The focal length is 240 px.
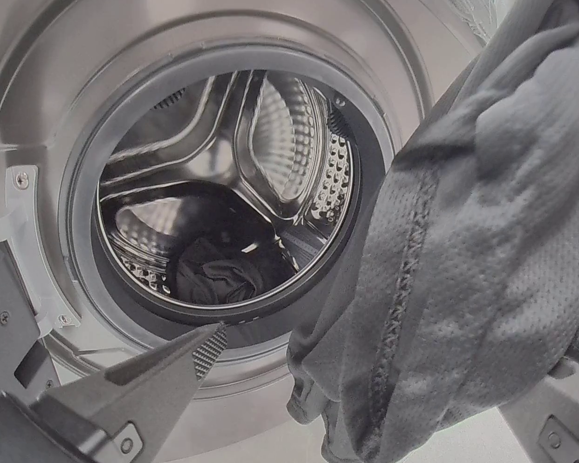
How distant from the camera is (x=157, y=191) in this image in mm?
417

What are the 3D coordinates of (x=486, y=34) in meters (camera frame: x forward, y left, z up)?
(0.182, -0.243, 0.252)

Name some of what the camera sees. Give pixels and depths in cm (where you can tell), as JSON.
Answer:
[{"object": "dark garment", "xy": [214, 276], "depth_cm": 42.9}, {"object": "door seal", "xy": [85, 219]}]

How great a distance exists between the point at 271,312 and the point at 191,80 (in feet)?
0.965

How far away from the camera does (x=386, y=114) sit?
20.2cm

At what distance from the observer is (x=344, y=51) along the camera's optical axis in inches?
6.16

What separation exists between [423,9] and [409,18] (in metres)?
0.025

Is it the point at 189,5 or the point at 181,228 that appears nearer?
the point at 189,5

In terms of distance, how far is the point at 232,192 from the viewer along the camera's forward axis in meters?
0.486

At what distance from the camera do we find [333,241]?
363mm

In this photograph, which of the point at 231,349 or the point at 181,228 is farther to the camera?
the point at 181,228

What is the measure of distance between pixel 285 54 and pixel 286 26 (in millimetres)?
22

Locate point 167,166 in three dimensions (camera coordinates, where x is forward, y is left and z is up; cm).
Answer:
(39.7, 21.4, 10.7)

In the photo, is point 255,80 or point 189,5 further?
point 255,80

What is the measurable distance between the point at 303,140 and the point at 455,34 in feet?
1.249

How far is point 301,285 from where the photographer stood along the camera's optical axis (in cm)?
35.6

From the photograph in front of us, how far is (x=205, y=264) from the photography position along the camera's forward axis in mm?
446

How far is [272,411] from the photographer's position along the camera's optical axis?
0.370 metres
